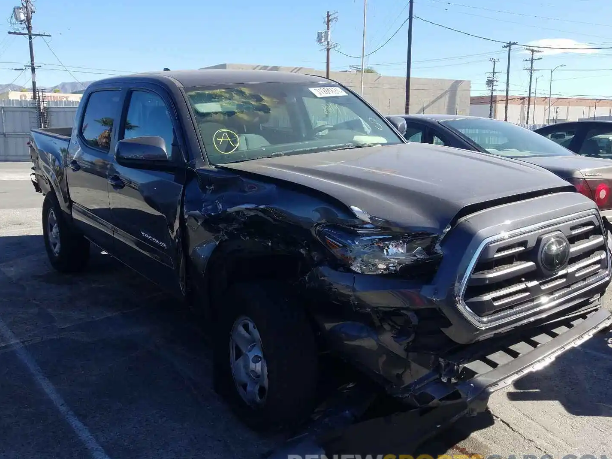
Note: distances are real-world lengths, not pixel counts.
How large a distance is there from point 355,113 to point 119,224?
2040 mm

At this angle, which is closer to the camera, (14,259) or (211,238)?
(211,238)

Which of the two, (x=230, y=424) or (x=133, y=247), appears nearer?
(x=230, y=424)

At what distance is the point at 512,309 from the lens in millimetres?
2739

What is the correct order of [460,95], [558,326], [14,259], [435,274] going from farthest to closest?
[460,95] → [14,259] → [558,326] → [435,274]

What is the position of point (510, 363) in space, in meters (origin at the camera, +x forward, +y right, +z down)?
(2.76, 0.93, 0.61)

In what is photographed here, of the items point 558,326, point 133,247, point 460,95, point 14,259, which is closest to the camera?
point 558,326

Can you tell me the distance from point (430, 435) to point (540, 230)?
1.22m

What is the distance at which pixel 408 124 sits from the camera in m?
7.18

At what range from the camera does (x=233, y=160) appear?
3755 millimetres

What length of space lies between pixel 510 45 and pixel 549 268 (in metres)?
64.9

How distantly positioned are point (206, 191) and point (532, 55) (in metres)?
81.0

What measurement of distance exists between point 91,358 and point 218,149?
6.17ft

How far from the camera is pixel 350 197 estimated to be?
2829 mm

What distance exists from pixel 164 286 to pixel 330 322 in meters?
1.78

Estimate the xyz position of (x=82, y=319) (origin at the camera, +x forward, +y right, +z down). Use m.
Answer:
(5.23, -1.95, 0.78)

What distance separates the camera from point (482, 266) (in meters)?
2.64

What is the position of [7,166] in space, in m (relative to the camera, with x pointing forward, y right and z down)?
(23.69, -11.81, -2.50)

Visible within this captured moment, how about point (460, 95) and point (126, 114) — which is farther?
point (460, 95)

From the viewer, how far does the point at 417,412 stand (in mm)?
3242

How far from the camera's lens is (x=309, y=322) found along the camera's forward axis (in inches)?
118

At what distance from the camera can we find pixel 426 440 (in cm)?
322

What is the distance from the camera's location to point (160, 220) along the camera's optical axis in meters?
4.00
